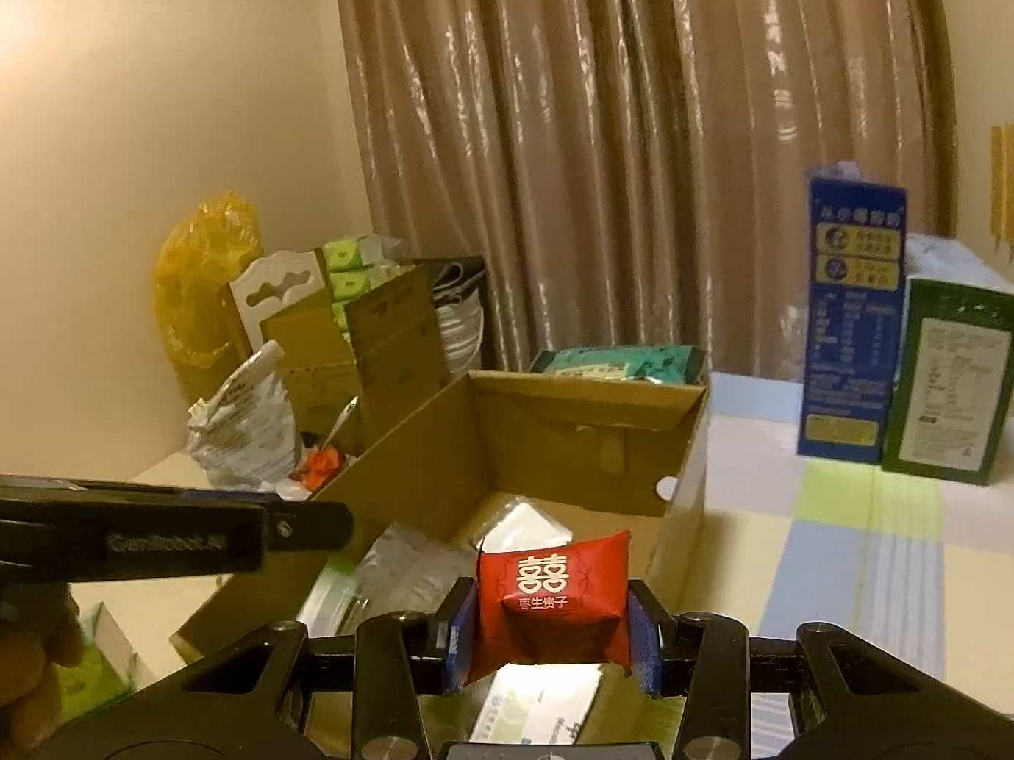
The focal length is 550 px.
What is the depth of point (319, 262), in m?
1.433
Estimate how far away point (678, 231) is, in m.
1.372
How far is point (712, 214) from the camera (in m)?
1.320
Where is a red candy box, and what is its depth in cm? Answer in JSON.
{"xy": [553, 606], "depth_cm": 13.0}
